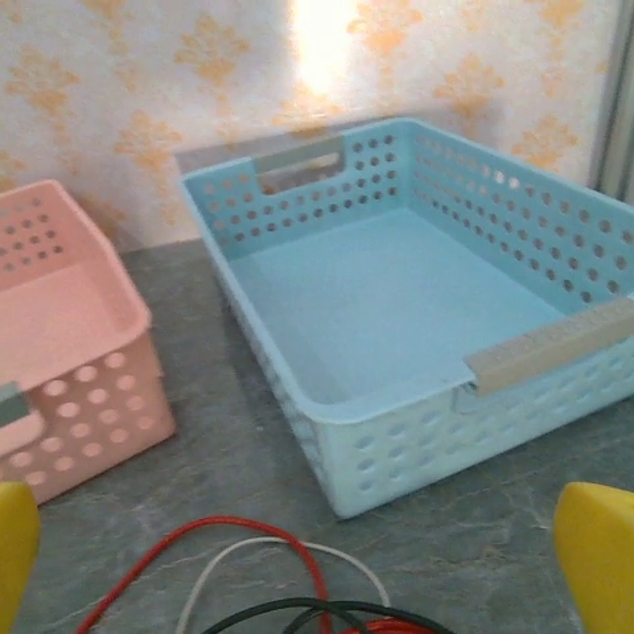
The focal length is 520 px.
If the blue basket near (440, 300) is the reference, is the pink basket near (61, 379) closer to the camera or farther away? closer
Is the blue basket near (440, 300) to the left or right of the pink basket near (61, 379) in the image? right
